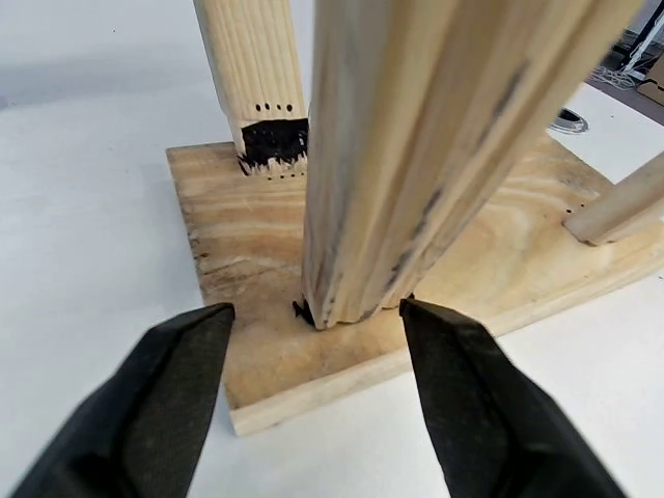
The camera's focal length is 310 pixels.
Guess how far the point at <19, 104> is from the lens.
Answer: 8.8 inches.
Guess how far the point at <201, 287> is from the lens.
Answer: 4.7 inches.
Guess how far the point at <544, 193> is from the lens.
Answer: 7.1 inches.
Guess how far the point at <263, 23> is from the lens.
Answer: 5.4 inches.
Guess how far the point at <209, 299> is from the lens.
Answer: 4.6 inches.
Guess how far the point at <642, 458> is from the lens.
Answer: 4.8 inches.
